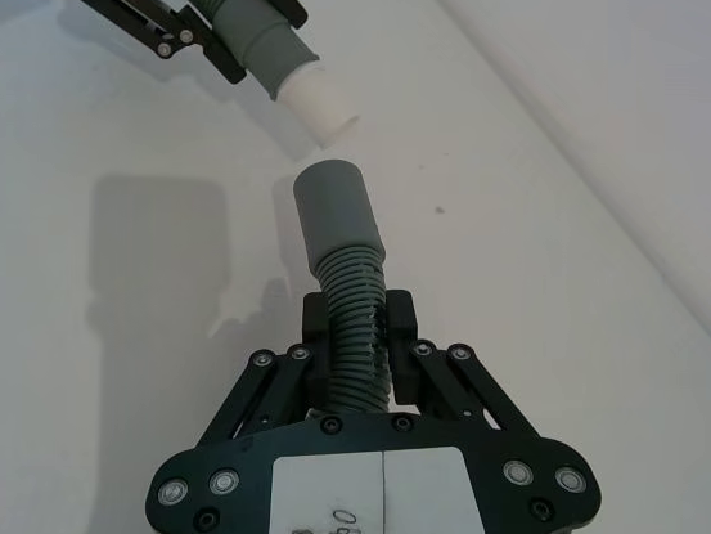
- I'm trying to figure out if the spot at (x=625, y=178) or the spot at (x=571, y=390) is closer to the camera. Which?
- The spot at (x=571, y=390).
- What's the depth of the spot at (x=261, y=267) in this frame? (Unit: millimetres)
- 251 millimeters.
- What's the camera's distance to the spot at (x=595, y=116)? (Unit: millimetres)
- 410 millimeters.
